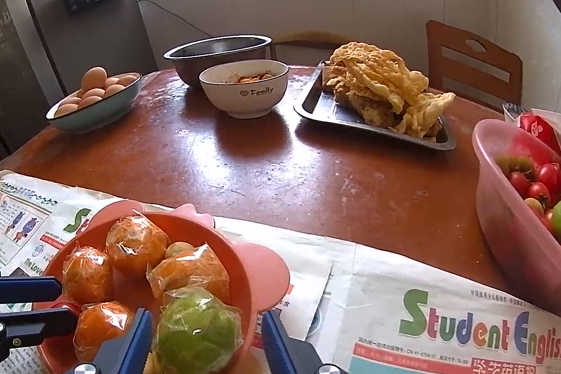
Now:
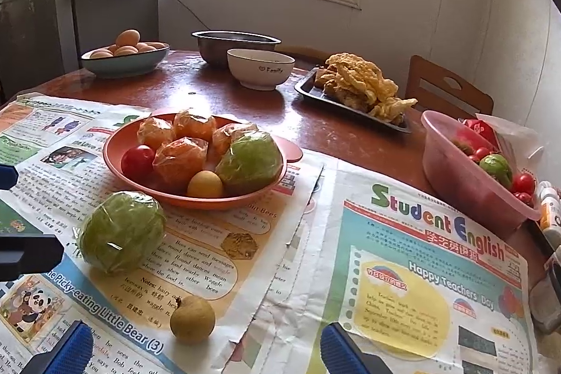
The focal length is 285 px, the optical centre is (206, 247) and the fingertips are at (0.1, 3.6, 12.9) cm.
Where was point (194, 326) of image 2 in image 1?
out of view
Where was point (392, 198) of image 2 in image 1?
[432, 313]
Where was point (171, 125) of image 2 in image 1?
[102, 257]
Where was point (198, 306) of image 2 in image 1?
out of view
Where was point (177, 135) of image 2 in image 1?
[110, 273]
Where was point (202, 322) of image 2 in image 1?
out of view
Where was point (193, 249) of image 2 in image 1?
out of view
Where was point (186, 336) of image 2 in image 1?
out of view
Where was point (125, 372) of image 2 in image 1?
out of view
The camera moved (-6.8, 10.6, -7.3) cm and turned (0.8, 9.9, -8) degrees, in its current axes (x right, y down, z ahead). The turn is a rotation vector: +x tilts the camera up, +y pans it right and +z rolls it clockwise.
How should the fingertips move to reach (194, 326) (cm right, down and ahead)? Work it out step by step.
In image 1: out of view, so can't triangulate
Depth ≈ 13.3 cm
Right of the camera = (x - centre x) × depth / focal length = (194 - 206) × 13.3 / 285 = -0.6 cm
Down from the camera = (y - centre y) × depth / focal length = (326 - 247) × 13.3 / 285 = 3.7 cm
From the fingertips = (right, down, depth) - fingertips = (-0.6, 3.7, 13.3) - (0.1, 3.6, 12.9) = (-0.7, 0.1, 0.4) cm
Between the fingers? yes
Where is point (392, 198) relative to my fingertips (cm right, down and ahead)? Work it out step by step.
In image 1: (432, 313)
Lens distortion: too large to triangulate
Depth ≈ 22.5 cm
Right of the camera ≈ 17.6 cm
Down from the camera ≈ -4.6 cm
From the fingertips = (right, down, depth) - fingertips = (17.6, -4.6, 22.5) - (0.1, 3.6, 12.9) = (17.5, -8.2, 9.6) cm
Between the fingers? no
